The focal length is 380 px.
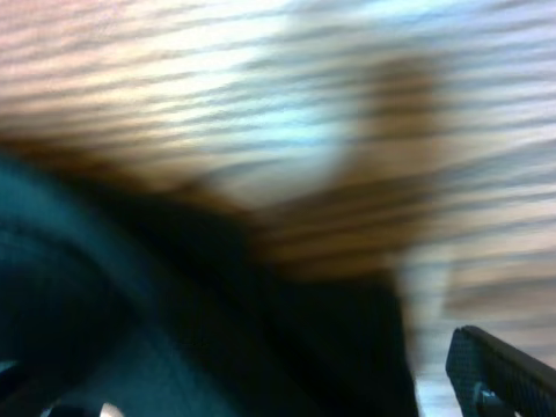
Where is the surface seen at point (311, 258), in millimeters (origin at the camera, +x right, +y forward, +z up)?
(10, 113, -15)

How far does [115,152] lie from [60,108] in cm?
2.1

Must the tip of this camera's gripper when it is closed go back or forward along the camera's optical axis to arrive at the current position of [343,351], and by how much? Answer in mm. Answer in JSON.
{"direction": "forward", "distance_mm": 20}

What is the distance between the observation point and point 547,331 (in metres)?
0.105

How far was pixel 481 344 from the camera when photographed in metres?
0.081

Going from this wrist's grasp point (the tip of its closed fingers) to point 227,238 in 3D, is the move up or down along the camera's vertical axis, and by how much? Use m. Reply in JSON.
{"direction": "up", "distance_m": 0.025}

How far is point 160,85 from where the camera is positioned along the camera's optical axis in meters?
0.106

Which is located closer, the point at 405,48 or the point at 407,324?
the point at 405,48

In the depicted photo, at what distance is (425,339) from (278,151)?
7.2cm

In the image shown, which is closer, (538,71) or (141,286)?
(538,71)

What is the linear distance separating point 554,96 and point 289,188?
0.069 meters

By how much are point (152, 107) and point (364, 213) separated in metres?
0.068

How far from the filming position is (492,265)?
0.103 m

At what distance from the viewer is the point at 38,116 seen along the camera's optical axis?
0.384ft

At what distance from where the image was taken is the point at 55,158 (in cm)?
12.1

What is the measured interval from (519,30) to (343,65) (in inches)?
1.59

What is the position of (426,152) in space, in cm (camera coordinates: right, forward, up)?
(3.9, 9.7, 1.5)

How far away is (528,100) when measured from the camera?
0.089 metres

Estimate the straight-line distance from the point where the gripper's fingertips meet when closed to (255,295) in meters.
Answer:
0.024

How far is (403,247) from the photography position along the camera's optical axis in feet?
0.348

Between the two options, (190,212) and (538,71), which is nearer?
(538,71)

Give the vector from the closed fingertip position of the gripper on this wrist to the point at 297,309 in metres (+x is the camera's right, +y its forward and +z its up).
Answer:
(0.005, 0.020, 0.003)

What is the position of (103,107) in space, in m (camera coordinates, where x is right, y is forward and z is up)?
(-0.052, 0.112, 0.030)

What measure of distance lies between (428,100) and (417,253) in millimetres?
42

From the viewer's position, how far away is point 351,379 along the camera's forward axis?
0.114 m
